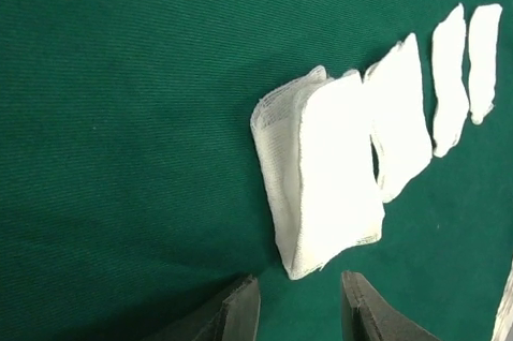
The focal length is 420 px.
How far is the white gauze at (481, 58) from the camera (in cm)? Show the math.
Actual span ≈ 7.6 cm
Edges: (476, 123), (486, 5)
Span in pixels = sqrt((486 - 476)^2 + (123 - 5)^2) = 118 px
Distance from the camera = focal length * actual span / span in pixels = 420 * 7.6 / 118 = 27.1 cm
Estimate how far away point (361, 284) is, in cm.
12.7
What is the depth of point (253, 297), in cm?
13.7
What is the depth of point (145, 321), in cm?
11.7
